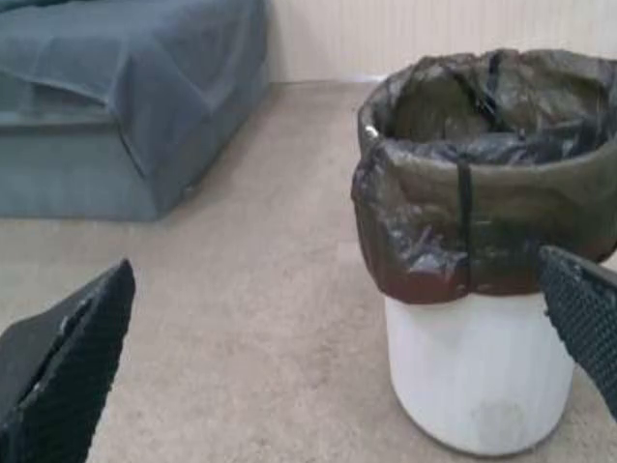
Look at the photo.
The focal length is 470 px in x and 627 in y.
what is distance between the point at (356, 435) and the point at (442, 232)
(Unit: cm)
Approx. 23.3 centimetres
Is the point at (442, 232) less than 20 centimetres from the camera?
No
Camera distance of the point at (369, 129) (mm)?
Approx. 462 millimetres
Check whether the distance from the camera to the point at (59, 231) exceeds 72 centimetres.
Yes
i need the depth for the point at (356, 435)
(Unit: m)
Approx. 0.543 metres
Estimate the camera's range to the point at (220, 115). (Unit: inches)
Approx. 49.0 inches
